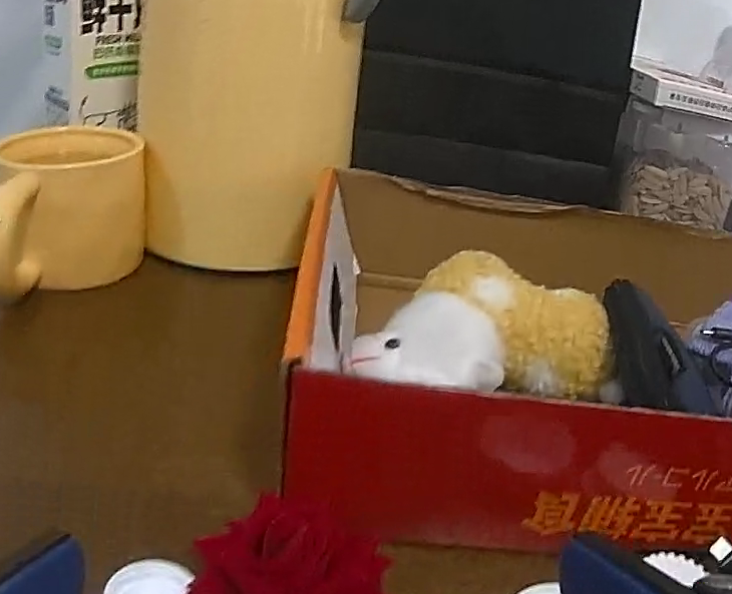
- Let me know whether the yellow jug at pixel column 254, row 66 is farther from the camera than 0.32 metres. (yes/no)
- yes
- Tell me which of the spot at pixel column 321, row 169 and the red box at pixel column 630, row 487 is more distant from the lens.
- the spot at pixel column 321, row 169
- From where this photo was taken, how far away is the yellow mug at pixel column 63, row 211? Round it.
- roughly 39 centimetres
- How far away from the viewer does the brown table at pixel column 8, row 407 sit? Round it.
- roughly 31 centimetres
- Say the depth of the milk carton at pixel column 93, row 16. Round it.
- roughly 46 centimetres
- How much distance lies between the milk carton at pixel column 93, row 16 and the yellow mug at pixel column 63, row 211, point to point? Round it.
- roughly 16 centimetres
